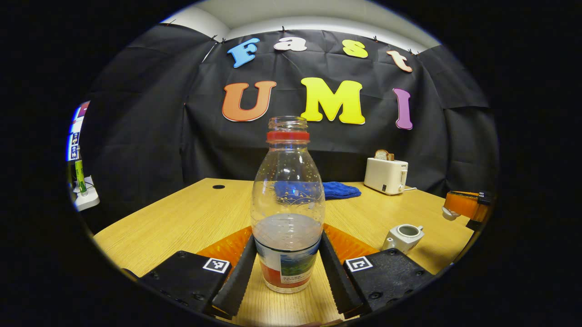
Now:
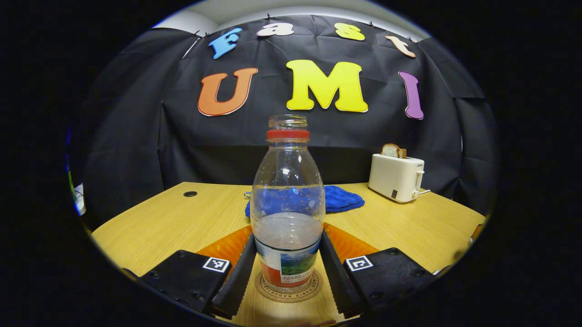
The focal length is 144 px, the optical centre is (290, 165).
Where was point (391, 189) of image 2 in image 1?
[381, 184]
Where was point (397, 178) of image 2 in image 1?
[385, 175]
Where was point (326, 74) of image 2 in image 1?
[333, 91]
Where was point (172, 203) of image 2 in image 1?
[204, 193]
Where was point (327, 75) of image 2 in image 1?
[334, 92]
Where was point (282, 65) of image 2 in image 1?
[297, 81]
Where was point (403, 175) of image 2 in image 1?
[391, 173]
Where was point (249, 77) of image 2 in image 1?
[269, 90]
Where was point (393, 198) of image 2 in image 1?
[383, 191]
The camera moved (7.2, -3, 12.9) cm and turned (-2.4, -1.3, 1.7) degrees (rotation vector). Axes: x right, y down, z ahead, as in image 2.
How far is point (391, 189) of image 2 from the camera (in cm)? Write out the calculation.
In image 1: (381, 184)
Lens distortion: too large to triangulate
Depth by eye ~ 38.4 cm
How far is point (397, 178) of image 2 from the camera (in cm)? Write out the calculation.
In image 1: (385, 175)
Lens distortion: too large to triangulate
Depth by eye ~ 36.3 cm
